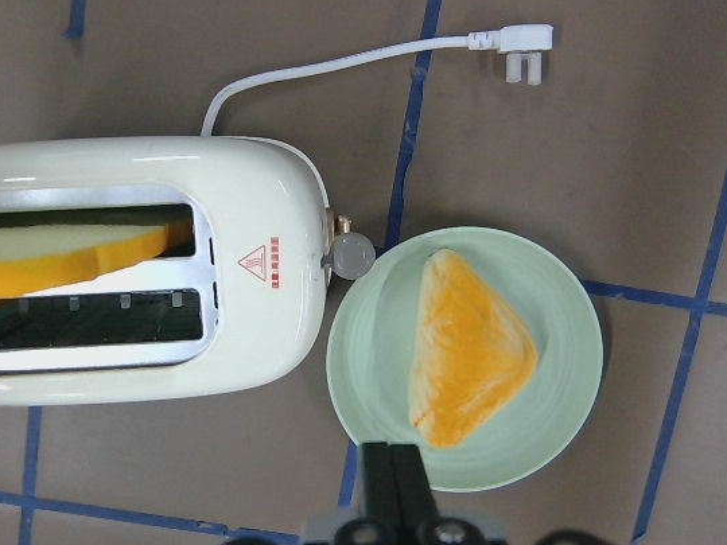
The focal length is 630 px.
- Compare the depth of the surface at (240, 337) and the surface at (477, 275). Which is farther?
- Looks like the surface at (477, 275).
- Looking at this photo, is the surface at (45, 337) farther from the camera than the surface at (139, 35)?
- nope
- What's the spatial distance between the surface at (240, 337) and the surface at (427, 292)?
- I get 16.4 cm.
